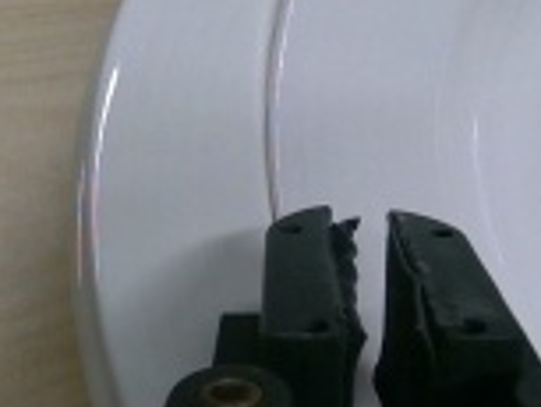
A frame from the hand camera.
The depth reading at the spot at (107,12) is 0.173 meters.
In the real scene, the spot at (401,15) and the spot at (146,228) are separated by 0.066 meters, point to point.
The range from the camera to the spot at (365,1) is 0.127 meters.
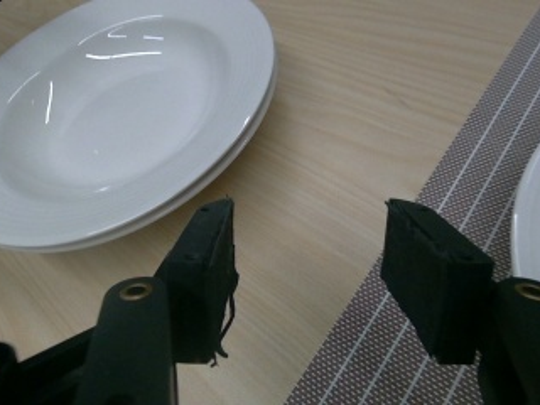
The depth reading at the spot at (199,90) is 0.244 meters.
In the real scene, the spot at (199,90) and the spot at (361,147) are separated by 0.114 meters, point to point.
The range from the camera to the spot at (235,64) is 0.211 meters.
